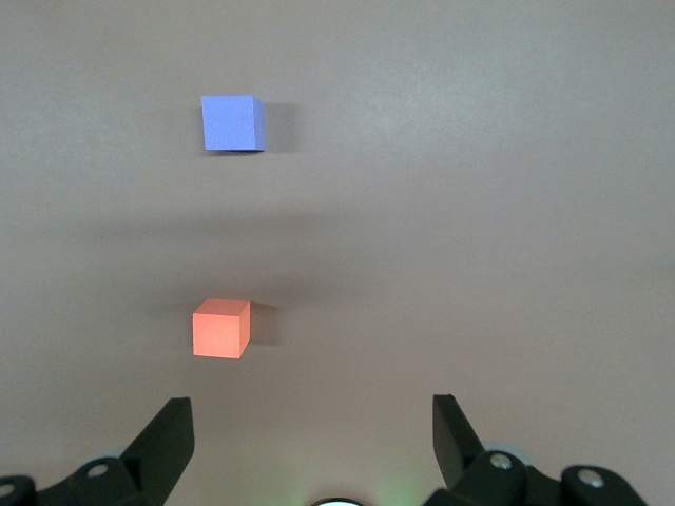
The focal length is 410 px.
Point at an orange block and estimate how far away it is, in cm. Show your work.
Position in the image: (220, 327)
Endpoints: (221, 299), (221, 357)
Span in pixels = 357 − 299 = 58 px
Physical span ≈ 8.0 cm
Depth = focal length × physical span / span in pixels = 410 × 8.0 / 58 = 56.6 cm
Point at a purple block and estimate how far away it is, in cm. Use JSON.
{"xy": [231, 122], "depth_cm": 46.6}
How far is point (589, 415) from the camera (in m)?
0.622
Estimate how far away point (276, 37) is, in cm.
49.9
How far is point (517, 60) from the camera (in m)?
0.500
